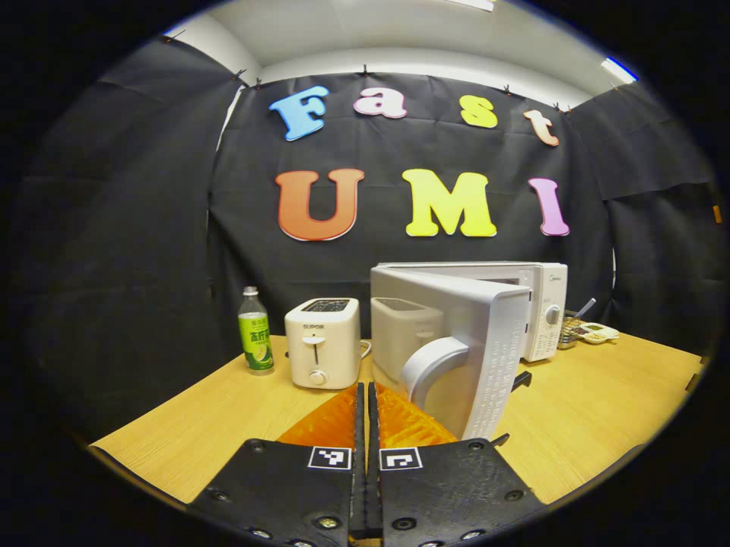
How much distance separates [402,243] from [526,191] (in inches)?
24.07

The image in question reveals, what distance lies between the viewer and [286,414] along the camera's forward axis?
309 mm

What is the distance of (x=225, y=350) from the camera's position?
0.798 metres

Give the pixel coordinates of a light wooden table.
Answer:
[597,410]

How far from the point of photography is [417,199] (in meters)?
0.837

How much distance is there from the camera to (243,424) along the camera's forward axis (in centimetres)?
26.5

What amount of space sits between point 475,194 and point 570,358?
2.421 feet

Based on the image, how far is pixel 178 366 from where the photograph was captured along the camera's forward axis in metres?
0.574

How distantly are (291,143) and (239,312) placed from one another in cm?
77.8

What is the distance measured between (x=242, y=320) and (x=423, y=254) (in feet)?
2.087

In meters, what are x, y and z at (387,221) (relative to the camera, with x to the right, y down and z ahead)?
(0.078, -0.208, 0.833)

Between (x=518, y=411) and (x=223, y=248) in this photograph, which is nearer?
(x=518, y=411)

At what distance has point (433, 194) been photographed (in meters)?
0.837

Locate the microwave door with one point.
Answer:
(456, 346)

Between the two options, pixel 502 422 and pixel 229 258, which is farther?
pixel 229 258

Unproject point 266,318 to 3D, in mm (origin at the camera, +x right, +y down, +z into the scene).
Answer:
(-205, 106, 469)

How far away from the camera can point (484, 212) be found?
2.727ft

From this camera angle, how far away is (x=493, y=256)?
2.706ft
